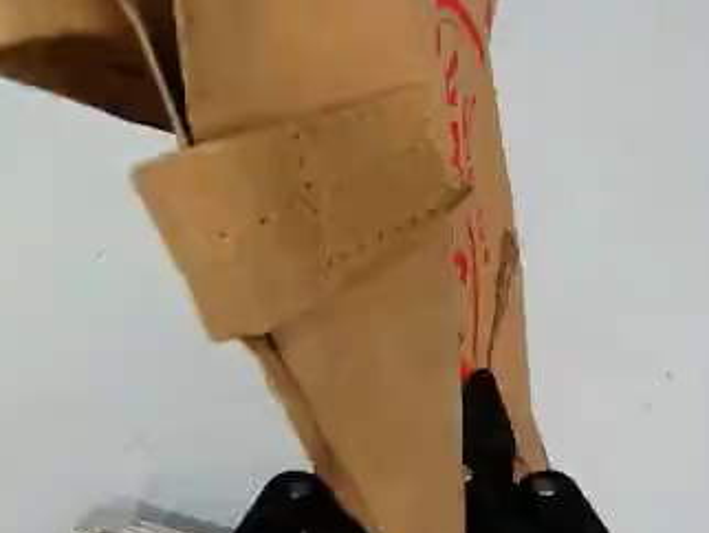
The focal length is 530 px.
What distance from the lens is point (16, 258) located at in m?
0.821

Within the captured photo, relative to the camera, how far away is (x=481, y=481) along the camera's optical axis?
12.7cm

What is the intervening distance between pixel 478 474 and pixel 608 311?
0.759m

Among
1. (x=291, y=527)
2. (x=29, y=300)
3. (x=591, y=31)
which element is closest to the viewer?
(x=291, y=527)

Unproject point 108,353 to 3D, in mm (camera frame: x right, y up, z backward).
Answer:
(-360, -129, -839)

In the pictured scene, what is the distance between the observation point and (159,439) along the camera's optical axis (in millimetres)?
855

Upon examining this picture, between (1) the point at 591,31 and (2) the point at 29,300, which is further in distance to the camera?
(2) the point at 29,300

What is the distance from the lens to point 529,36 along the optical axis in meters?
0.741

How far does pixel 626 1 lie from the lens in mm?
727

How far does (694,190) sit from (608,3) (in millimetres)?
311

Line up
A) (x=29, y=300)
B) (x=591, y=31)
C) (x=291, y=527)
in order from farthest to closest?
(x=29, y=300)
(x=591, y=31)
(x=291, y=527)

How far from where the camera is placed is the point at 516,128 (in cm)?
76.4

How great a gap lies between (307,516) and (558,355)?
2.501ft

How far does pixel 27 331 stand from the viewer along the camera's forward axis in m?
0.836

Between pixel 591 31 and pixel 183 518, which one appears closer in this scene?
pixel 591 31

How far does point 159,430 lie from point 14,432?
0.208 meters

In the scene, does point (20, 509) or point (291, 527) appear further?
point (20, 509)

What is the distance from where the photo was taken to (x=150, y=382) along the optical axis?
84.4 cm

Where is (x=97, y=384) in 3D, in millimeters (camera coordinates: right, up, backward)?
(-379, -176, -847)

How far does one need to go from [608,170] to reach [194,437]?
755mm

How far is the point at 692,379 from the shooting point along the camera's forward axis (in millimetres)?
800

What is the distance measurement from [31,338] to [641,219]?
92.9 centimetres

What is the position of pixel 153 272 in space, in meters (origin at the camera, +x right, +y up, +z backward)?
(-0.291, -0.008, -0.819)
